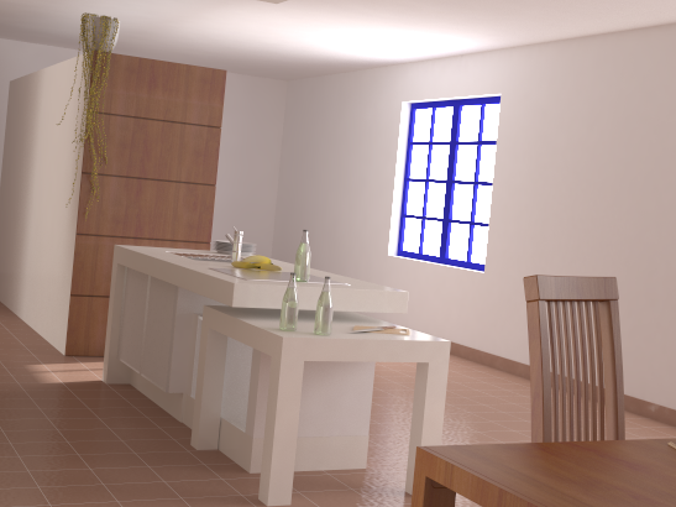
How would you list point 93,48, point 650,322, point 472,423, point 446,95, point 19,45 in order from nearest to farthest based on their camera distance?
point 472,423, point 650,322, point 93,48, point 446,95, point 19,45

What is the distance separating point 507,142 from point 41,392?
4.05 meters

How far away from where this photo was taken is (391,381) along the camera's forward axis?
24.3ft

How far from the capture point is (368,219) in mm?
10632

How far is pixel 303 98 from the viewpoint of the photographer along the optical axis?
1237 cm

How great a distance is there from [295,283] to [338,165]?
661cm

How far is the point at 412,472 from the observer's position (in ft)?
14.9

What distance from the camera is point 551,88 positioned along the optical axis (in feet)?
26.1

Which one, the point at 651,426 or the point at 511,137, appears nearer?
the point at 651,426

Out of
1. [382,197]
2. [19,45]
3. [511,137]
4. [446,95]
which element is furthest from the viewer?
[19,45]

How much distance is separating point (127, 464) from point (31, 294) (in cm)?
428

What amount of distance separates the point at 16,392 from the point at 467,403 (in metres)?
2.60

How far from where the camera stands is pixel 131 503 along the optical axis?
4.16 metres

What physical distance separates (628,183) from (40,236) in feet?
14.5

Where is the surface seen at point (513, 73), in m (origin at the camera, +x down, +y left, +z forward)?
(-1.40, -1.37, 8.43)

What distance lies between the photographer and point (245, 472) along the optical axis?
15.5 ft

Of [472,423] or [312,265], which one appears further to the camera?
[312,265]

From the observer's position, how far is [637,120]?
703cm

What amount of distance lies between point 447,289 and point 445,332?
35 cm

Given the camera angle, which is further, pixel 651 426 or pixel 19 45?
pixel 19 45

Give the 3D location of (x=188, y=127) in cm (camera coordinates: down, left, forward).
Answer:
(-86, 101, 759)

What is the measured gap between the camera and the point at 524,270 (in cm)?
813

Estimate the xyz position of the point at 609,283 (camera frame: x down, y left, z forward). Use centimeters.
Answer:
(7, -65, 259)
